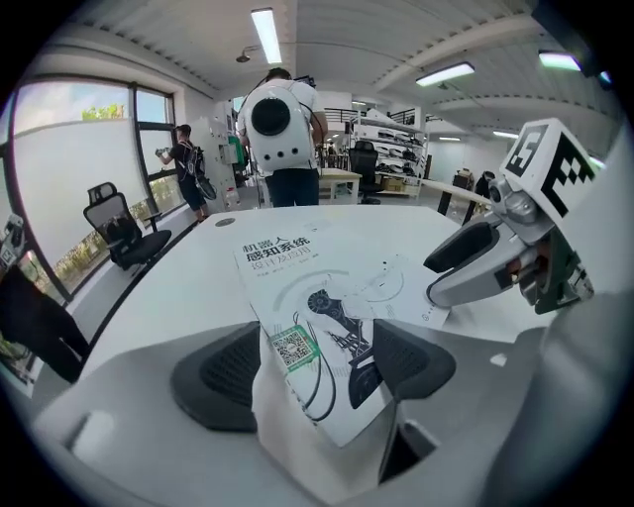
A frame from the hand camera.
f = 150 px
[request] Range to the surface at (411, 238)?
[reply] 28.5 centimetres from the camera.
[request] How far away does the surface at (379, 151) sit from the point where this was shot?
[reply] The depth is 293.4 centimetres.
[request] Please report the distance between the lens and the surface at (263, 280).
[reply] It's roughly 16.9 centimetres from the lens.
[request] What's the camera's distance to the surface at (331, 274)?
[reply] It's 17.1 centimetres away.
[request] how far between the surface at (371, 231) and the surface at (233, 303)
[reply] I'd say 28.9 centimetres.
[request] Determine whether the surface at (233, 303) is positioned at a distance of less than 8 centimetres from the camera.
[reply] no
